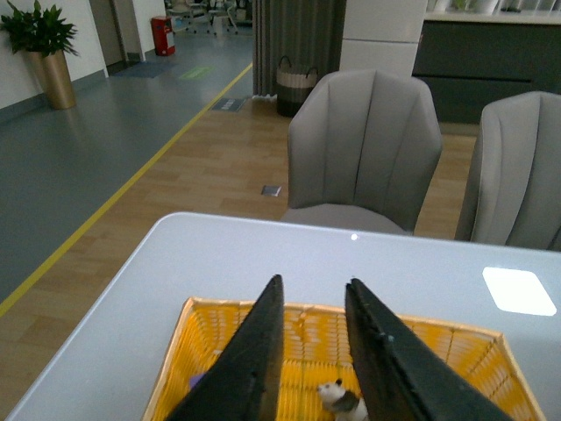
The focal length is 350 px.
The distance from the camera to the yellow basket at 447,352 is 0.412m.
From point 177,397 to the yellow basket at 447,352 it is 0.311m.
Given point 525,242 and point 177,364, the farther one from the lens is point 525,242.
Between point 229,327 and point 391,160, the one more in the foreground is point 229,327.
